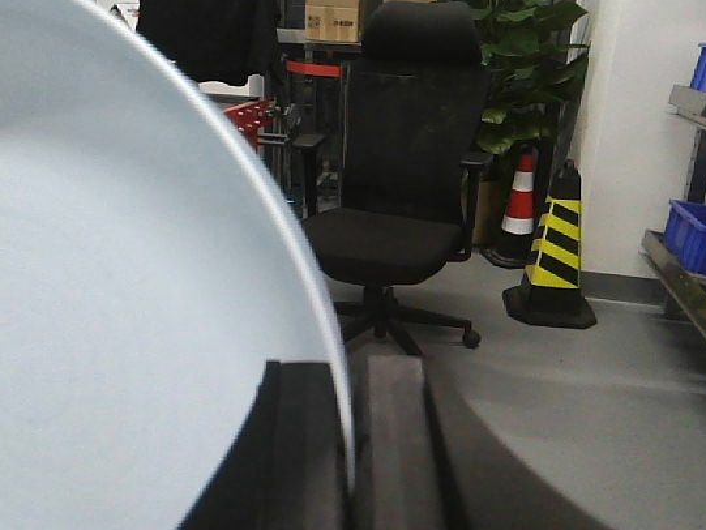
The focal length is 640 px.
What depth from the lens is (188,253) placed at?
149 millimetres

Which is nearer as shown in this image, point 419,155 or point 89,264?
point 89,264

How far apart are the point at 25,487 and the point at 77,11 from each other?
4.76 inches

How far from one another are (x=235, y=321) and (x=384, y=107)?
6.746 feet

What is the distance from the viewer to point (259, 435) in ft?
0.299

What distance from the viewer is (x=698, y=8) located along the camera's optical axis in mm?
2214

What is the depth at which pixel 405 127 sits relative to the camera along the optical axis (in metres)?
2.111

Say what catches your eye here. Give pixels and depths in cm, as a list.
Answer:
- white plate (98, 289): 15.6 cm

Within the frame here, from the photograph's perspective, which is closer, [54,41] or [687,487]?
[54,41]

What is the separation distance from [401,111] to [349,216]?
1.264 feet

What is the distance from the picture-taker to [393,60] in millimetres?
2122

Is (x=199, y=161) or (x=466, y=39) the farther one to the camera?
(x=466, y=39)

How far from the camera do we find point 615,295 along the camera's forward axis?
2641 mm

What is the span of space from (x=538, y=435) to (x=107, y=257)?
183.0 cm

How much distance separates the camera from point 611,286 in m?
2.633

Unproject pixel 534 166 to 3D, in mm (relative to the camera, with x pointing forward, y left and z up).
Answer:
(2839, -796, 435)

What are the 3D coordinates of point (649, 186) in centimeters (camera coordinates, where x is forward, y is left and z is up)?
(244.4, -110.9, 29.8)

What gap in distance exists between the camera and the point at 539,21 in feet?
8.452
